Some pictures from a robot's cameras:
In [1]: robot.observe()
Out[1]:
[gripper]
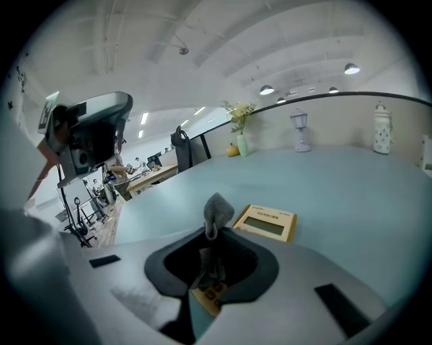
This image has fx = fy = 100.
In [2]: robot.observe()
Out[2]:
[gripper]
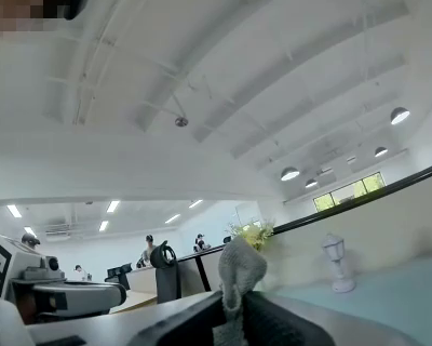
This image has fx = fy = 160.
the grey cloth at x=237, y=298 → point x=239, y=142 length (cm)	470
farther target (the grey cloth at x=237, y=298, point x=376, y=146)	point x=376, y=146
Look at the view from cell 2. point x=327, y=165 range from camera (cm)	509
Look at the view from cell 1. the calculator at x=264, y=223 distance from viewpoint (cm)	13
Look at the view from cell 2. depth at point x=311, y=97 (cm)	359
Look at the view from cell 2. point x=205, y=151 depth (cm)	445
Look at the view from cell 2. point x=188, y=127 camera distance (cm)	370
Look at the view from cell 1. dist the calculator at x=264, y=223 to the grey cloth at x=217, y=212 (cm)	8
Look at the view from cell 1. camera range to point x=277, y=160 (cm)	37
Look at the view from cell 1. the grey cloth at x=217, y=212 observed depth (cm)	10
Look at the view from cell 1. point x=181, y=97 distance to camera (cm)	241
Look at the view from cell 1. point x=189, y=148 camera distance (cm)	87
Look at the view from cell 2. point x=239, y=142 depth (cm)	464
